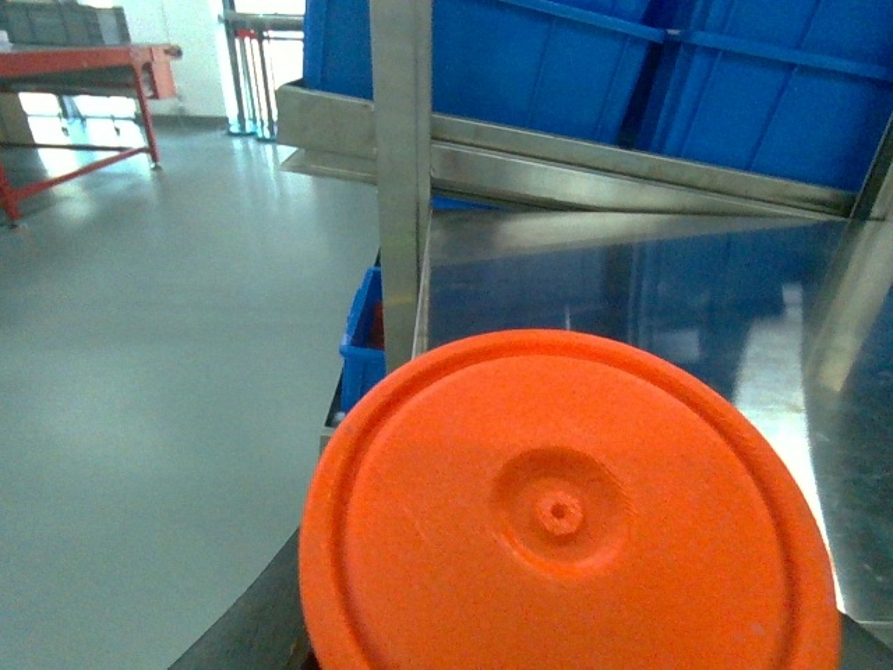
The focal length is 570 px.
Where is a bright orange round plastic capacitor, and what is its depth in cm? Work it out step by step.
Pixel: (540, 499)
Endpoints: (307, 500), (804, 500)
Size in pixels = 804 - 307 = 497 px
Physical size ≈ 5.8 cm
Distance from the camera = focal length * physical size / size in pixels = 570 * 5.8 / 497 = 6.7 cm
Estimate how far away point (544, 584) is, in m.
0.065
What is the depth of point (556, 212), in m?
0.699
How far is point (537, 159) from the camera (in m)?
0.704
